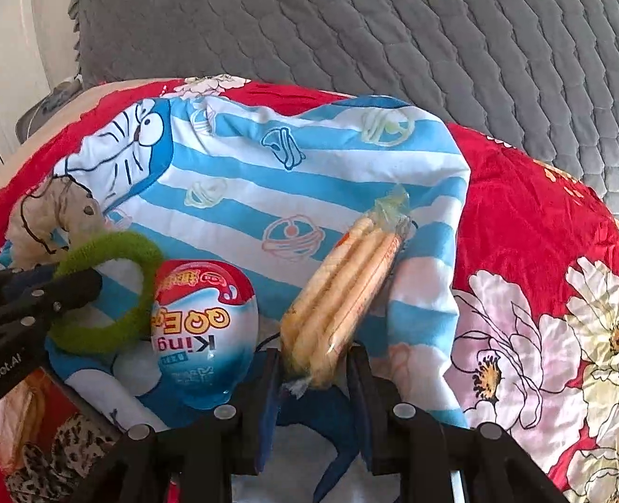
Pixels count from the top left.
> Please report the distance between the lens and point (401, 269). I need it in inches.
Roughly 4.7 in from the viewpoint.
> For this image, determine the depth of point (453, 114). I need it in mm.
346 mm from the camera.
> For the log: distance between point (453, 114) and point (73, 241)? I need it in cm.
About 45.2 cm apart.
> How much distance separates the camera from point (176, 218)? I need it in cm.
19.1 cm, roughly.
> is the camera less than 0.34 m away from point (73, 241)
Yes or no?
yes
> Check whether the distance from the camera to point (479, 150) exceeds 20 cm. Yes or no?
yes
